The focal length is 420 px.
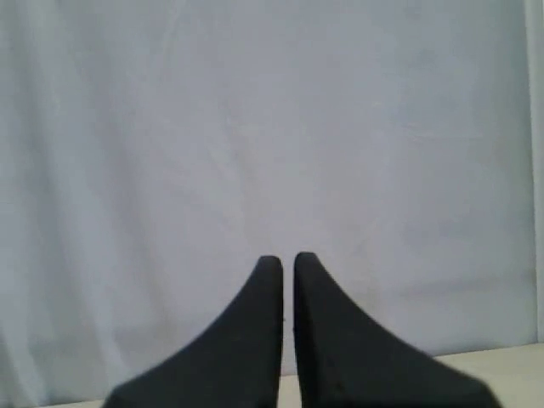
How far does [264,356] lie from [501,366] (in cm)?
72.0

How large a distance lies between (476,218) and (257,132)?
0.374 meters

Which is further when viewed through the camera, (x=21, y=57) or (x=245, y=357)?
(x=21, y=57)

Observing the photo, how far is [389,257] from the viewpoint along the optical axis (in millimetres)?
692

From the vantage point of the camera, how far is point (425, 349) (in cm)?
71.1

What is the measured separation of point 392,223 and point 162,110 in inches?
16.29

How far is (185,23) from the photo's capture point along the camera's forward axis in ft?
2.121

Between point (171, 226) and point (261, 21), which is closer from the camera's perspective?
point (261, 21)

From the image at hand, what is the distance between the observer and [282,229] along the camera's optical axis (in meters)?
0.695

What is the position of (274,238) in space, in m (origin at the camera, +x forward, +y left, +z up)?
(0.699, -0.005, -0.085)

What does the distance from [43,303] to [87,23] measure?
481 mm

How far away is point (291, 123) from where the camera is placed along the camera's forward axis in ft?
2.187

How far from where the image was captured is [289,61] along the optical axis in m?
0.650

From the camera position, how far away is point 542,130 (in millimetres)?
642

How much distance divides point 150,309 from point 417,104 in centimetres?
56.2

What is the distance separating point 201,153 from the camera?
683 mm

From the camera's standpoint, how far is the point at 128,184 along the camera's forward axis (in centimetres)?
69.9

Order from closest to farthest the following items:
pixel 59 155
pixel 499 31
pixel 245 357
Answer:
pixel 245 357
pixel 499 31
pixel 59 155

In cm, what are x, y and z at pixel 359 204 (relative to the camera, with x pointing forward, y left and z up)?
(68.1, -14.4, -2.7)

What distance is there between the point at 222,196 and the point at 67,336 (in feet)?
1.250

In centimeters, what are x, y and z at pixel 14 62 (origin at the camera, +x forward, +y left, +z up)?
(67.1, 40.7, 19.8)

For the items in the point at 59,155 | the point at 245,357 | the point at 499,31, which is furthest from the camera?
the point at 59,155
